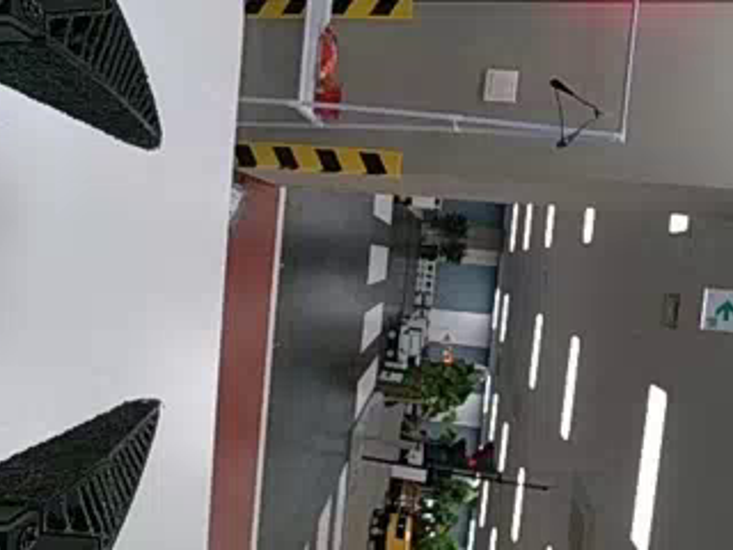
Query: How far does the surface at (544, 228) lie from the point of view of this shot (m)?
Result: 8.51
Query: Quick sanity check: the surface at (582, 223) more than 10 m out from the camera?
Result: No.
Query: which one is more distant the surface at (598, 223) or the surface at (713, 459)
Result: surface at (598, 223)
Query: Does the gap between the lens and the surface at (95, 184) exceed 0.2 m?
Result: Yes.
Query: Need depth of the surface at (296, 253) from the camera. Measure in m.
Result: 3.48
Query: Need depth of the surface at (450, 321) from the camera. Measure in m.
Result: 13.28
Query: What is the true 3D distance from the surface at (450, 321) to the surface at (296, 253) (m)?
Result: 10.27
